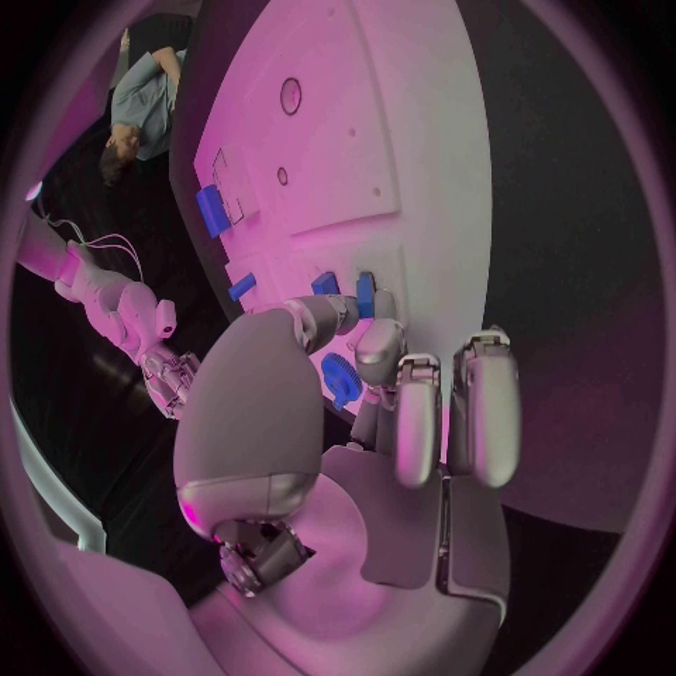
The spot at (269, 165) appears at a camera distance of 0.129 meters.
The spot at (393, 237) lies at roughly 0.110 meters from the camera.
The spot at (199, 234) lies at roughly 0.360 meters from the camera.
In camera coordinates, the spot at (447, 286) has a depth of 0.104 meters.
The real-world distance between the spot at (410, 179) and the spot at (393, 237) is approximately 0.031 meters.
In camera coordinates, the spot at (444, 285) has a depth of 0.105 meters.
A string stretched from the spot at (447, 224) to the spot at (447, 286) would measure 0.031 meters.
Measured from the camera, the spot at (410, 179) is 0.085 meters away.
